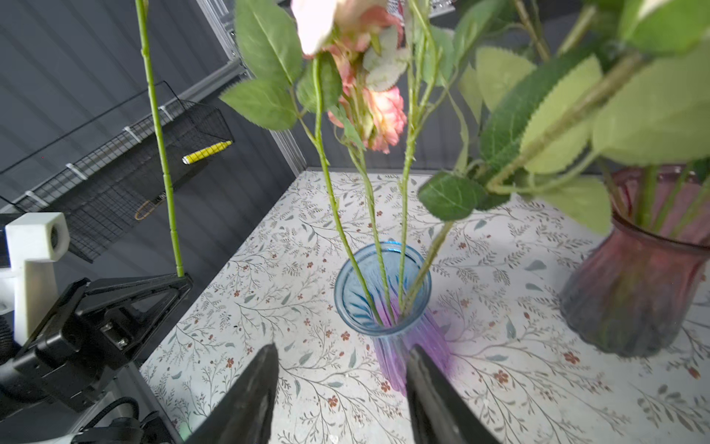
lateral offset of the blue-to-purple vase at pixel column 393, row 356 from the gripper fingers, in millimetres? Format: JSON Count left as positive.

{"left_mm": -63}

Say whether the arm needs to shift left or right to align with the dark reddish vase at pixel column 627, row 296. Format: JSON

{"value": "right"}

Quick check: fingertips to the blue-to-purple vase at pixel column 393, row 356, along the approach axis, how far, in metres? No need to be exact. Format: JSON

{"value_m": 0.13}

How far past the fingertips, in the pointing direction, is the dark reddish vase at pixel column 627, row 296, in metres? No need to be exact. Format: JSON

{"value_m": 0.13}

